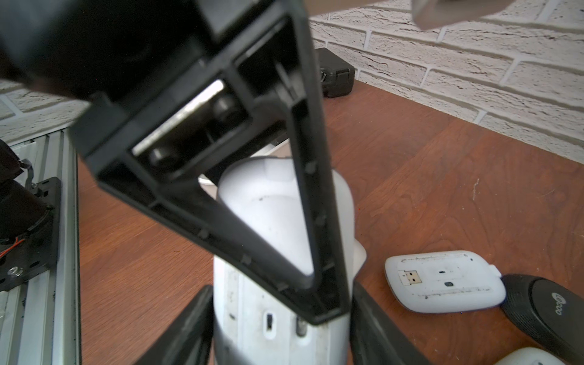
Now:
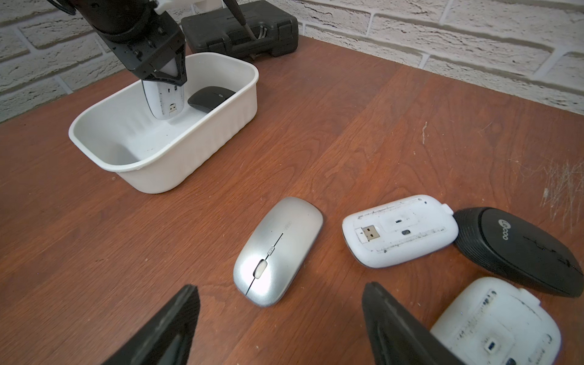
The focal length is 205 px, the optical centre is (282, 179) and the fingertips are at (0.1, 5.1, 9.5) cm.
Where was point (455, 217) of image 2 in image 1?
[503, 280]
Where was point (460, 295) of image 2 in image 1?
[503, 359]
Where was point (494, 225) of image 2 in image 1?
[546, 297]
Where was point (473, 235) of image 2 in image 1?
[521, 303]
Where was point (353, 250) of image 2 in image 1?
[394, 290]
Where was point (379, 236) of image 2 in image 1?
[421, 282]
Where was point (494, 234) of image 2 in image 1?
[546, 306]
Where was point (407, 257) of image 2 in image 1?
[448, 308]
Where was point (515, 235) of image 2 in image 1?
[571, 312]
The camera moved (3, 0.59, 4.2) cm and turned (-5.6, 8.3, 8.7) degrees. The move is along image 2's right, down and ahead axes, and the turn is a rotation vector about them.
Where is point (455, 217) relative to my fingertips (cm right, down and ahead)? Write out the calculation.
Match in image 1: (503, 280)
Lens distortion: small
With the camera's turn undone = (503, 280) rotated by (5.6, -8.3, -8.7) degrees = (451, 219)
Parallax in x = 451 - 455 = -4 px, too small to triangulate
Depth ≈ 21.6 cm
Right of the camera ≈ 18.3 cm
Down from the camera ≈ 3.8 cm
Offset = (right, down, depth) - fingertips = (18.3, 3.8, 21.6) - (0.1, 5.1, 9.5) = (18.2, -1.3, 12.1) cm
Would closing now pinch that exact spot? no
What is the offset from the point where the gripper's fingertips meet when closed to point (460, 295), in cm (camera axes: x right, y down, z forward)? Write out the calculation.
Match in image 1: (503, 359)
Lens distortion: small, but non-square pixels can throw off triangulation
Depth ≈ 17.1 cm
Right of the camera ≈ 15.0 cm
Down from the camera ≈ 9.0 cm
Offset = (right, down, depth) - fingertips = (15.0, 9.0, 17.1) - (0.1, 5.1, 9.5) = (14.9, 3.9, 7.6) cm
Would closing now pinch that exact spot? no
